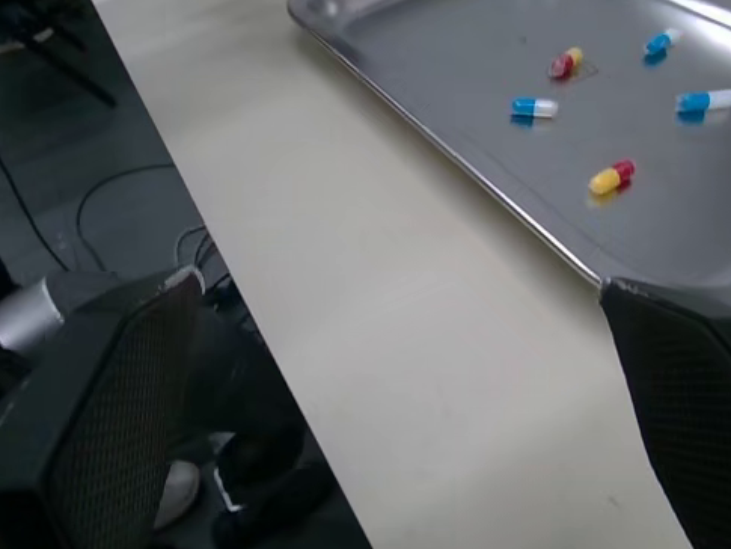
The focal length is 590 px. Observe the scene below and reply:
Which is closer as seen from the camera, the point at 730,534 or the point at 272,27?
the point at 730,534

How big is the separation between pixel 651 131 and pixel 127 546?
0.26 metres

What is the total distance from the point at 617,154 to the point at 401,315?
4.78 inches

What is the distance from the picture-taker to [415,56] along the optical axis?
0.32 metres

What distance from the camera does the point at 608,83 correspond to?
0.28 m

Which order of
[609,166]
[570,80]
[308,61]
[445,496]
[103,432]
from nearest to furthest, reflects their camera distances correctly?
[103,432] < [445,496] < [609,166] < [570,80] < [308,61]

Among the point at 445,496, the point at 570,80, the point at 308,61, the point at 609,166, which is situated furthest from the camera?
the point at 308,61

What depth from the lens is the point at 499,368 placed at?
7.73 inches

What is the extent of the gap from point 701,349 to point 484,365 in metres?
0.12

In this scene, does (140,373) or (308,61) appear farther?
(308,61)

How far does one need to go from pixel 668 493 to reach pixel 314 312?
0.496 ft

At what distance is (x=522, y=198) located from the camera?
8.25 inches

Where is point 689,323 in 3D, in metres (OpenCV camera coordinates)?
(0.043, 0.006, 0.078)

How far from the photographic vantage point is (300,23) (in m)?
0.31

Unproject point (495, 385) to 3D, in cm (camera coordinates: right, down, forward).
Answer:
(4.2, 3.6, 19.3)

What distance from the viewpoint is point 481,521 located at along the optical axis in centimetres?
16.7

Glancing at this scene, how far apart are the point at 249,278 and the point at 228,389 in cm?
29.1

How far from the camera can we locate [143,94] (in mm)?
338

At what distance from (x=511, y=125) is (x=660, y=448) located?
0.686ft

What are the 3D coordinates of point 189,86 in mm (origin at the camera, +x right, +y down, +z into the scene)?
(-103, -109, 335)

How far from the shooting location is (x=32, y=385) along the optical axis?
6.4 cm

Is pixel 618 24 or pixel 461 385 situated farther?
pixel 618 24

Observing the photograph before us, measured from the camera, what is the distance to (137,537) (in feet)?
0.24
